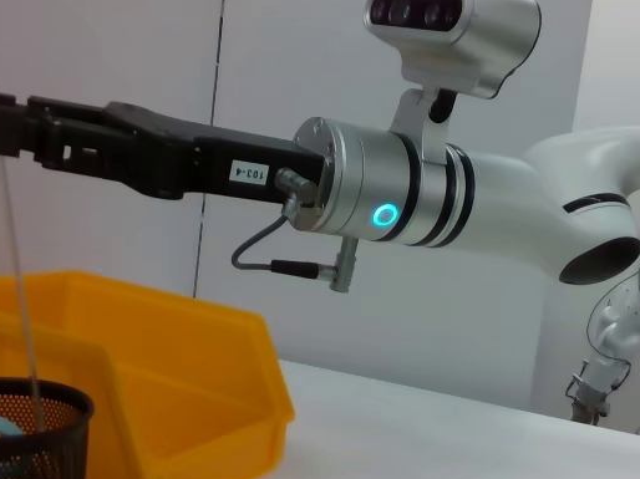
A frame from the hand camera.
Prompt: Report the depth value at point [584, 21]. Roughly is fine.
Response: Close to 781mm.

Prompt: How much distance separates the camera from point [440, 464]? Roughly is fine.
Response: About 606mm.

Prompt: Report the depth value at point [543, 292]. Roughly is fine.
Response: Depth: 807mm.

Prompt: depth from camera for point [223, 232]
Roughly is fine.
Response: Looks like 887mm.

Prompt: Next: point [630, 341] or point [584, 444], which is closer to the camera?
Response: The closer one is point [584, 444].

Prompt: In the actual world, point [543, 292] is how far from point [584, 444]? Roughly is fine.
Response: Approximately 175mm.

